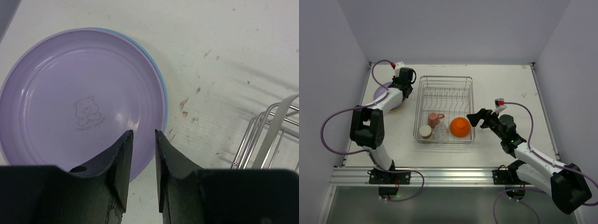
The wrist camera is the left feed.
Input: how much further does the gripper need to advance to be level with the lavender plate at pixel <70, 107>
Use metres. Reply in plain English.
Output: Depth-wise, along the approach, the lavender plate at pixel <70, 107> lies in front of the fingers by 0.082 metres.
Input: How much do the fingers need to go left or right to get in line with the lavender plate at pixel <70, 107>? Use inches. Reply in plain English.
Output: With respect to the gripper tips, the lateral displacement of the lavender plate at pixel <70, 107> is 3.8 inches left.
